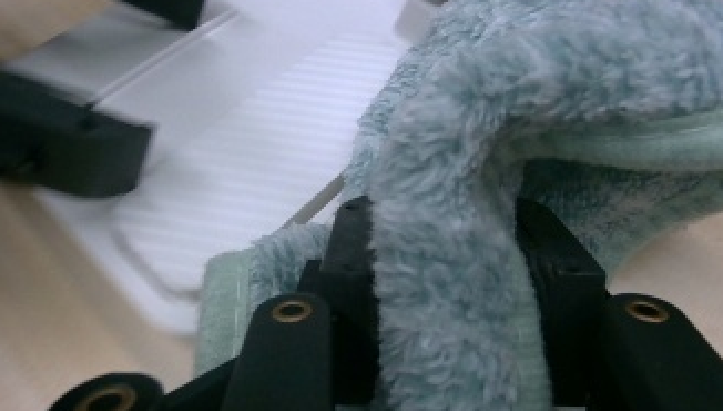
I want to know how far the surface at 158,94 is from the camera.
14.6 centimetres
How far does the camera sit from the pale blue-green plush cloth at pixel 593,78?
6.7 centimetres
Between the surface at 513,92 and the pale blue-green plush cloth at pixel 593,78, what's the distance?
1.2 centimetres
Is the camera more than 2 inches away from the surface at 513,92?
Yes
